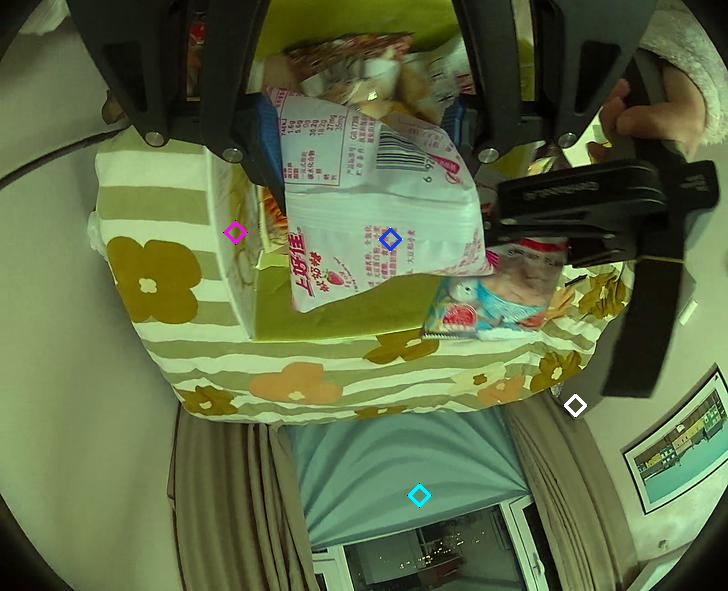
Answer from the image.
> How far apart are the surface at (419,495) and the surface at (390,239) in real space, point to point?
About 147.4 centimetres.
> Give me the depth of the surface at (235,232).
The depth is 22.5 centimetres.
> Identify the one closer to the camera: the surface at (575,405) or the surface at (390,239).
The surface at (390,239) is nearer the lens.
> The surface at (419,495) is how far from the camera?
Approximately 105.1 centimetres.
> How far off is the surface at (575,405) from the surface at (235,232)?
That's roughly 185.5 centimetres.
